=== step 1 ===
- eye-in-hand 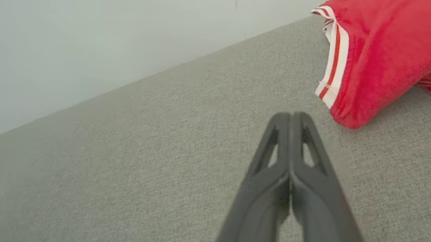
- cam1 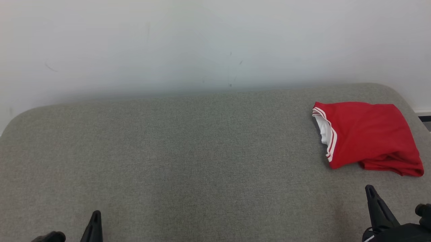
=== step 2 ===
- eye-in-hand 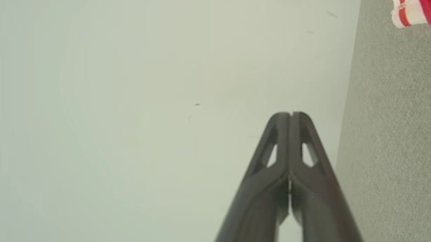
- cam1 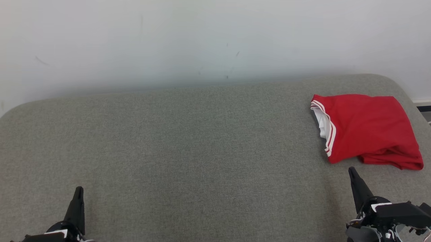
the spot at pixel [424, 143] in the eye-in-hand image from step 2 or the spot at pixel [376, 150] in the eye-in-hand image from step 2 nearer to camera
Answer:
the spot at pixel [424, 143] in the eye-in-hand image from step 2
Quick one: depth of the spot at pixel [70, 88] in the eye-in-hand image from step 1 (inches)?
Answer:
30.5 inches
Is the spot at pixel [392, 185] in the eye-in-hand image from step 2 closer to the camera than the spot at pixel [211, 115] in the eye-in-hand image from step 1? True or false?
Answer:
true
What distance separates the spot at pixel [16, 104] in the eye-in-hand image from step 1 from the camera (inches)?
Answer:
32.3 inches
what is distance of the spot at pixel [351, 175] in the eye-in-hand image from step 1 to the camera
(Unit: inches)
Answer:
9.1 inches
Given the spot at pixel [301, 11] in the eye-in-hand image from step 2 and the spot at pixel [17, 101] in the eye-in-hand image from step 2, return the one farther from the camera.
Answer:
the spot at pixel [17, 101] in the eye-in-hand image from step 2
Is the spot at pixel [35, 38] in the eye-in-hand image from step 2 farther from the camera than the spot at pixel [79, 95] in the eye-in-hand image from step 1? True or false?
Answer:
false
